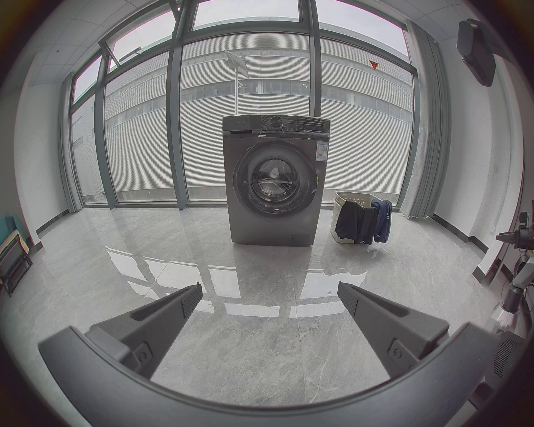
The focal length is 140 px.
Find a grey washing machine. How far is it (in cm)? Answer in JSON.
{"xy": [275, 156], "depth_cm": 75.8}
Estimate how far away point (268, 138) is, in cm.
71.2
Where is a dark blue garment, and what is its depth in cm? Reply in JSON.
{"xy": [384, 206], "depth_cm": 84.9}
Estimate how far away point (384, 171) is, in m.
1.503
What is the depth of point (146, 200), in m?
1.695
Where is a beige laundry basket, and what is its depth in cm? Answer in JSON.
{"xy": [364, 199], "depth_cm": 110.7}
